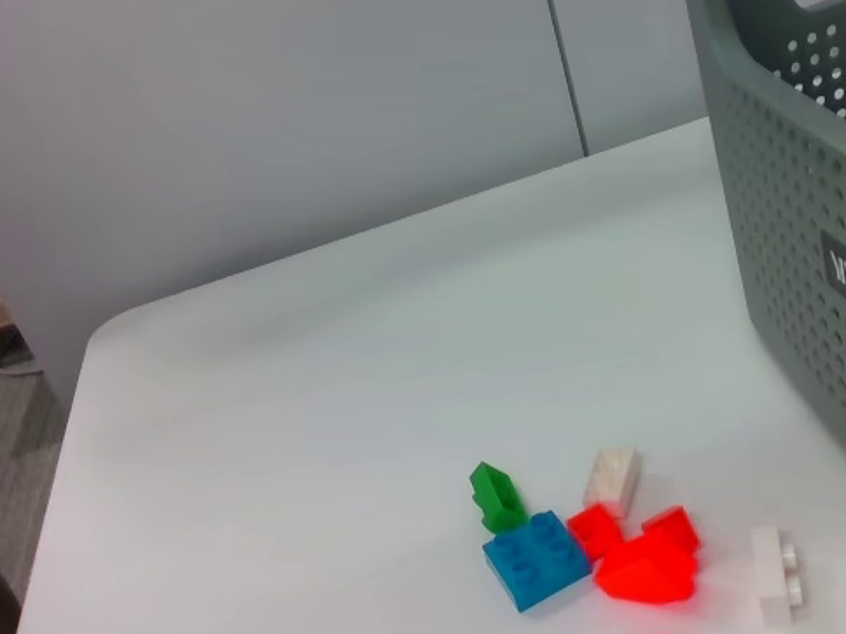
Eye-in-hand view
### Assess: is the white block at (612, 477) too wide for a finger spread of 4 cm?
No

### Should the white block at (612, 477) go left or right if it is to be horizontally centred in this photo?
Left

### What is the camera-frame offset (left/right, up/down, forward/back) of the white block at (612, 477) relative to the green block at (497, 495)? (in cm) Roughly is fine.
Right by 5 cm, up by 1 cm, forward by 0 cm

